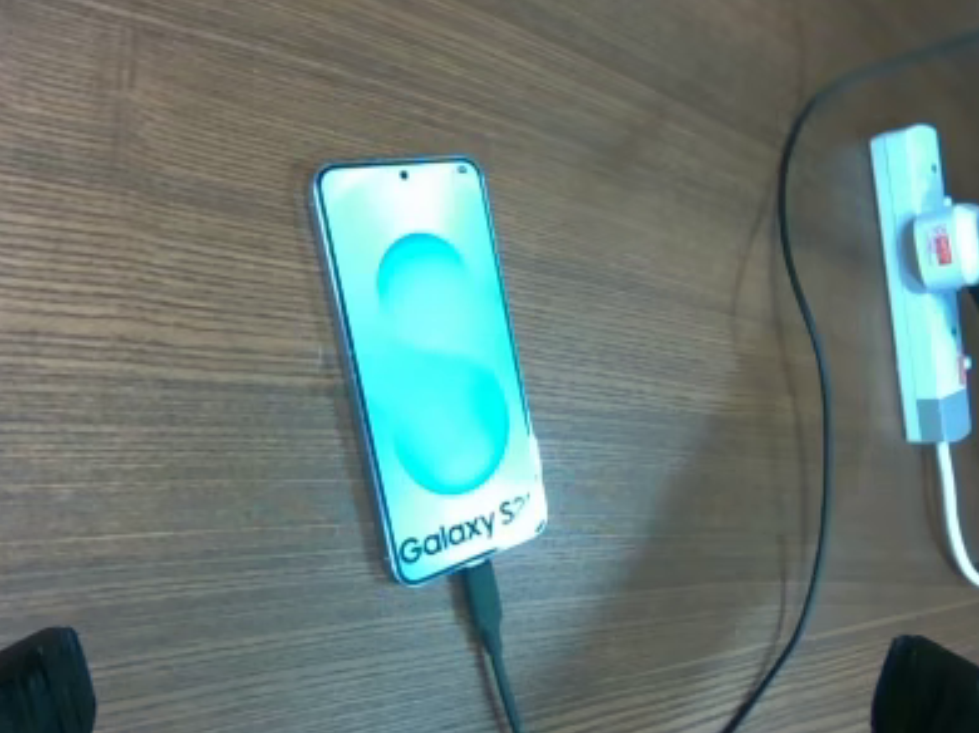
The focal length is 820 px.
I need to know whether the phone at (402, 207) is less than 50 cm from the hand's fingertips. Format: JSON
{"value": true}
